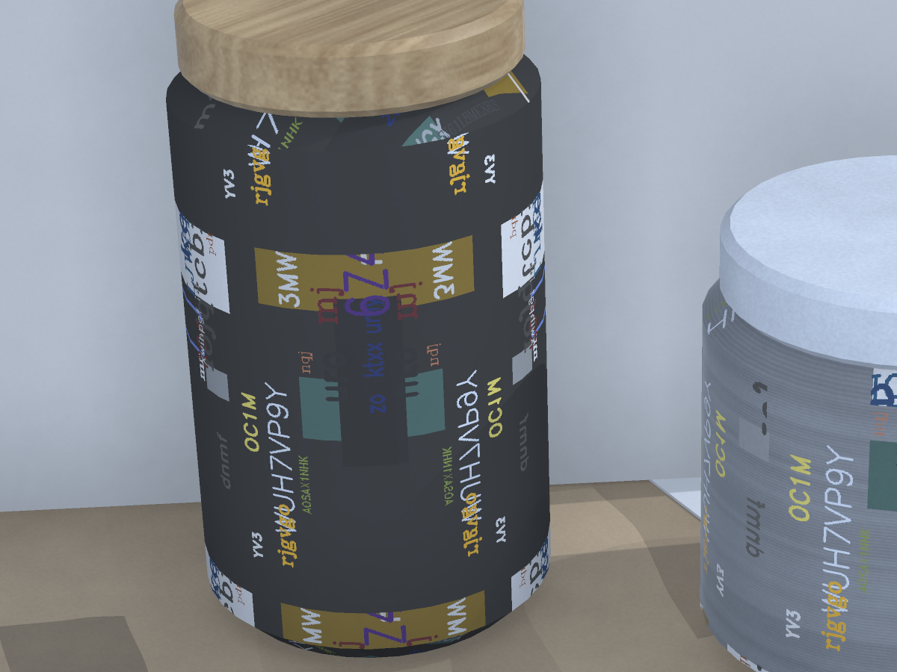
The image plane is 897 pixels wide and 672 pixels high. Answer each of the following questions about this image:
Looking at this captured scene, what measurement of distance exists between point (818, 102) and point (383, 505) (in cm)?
14.1

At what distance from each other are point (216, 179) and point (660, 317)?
135mm

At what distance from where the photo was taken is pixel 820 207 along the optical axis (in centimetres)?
51.8

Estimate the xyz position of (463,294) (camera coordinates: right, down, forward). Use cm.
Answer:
(0.3, -0.8, 50.9)

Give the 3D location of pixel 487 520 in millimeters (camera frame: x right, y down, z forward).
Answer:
(8, 39, 534)

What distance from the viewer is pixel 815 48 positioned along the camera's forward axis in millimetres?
567

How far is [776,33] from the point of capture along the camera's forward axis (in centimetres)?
56.5

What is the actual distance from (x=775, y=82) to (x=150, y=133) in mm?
142

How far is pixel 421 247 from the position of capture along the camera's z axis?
500 mm

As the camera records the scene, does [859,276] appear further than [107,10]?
No

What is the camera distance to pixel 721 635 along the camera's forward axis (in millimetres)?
531

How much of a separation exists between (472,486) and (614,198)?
8.8 centimetres

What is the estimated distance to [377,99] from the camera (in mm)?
488

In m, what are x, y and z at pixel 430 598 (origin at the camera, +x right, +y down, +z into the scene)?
(-0.004, 0.056, 0.534)

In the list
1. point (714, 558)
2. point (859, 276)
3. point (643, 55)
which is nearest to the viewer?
point (859, 276)

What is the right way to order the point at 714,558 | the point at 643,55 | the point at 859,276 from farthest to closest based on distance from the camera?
1. the point at 643,55
2. the point at 714,558
3. the point at 859,276

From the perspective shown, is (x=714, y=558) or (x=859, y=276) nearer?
(x=859, y=276)

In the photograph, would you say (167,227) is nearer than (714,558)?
No

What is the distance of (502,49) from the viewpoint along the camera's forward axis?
502mm

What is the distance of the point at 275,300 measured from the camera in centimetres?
50.6

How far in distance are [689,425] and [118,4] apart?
0.169 meters

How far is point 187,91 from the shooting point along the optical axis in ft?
1.680

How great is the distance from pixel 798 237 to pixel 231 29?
12.0 cm
